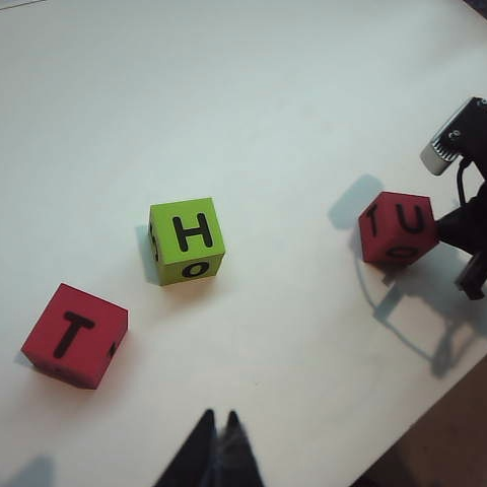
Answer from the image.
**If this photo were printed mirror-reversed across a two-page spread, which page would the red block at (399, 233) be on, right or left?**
Left.

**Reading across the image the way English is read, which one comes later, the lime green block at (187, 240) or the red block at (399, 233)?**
The red block.

